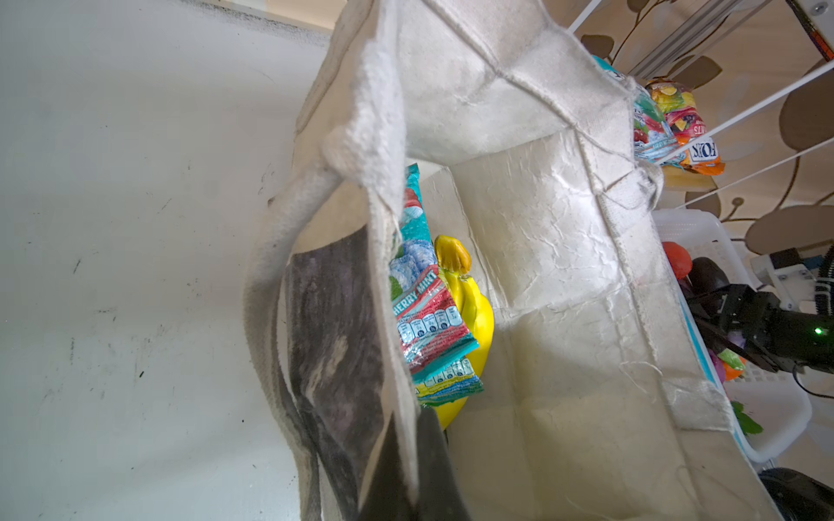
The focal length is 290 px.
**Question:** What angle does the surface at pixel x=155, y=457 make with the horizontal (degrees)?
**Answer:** About 0°

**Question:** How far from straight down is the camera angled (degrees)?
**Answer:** About 32°

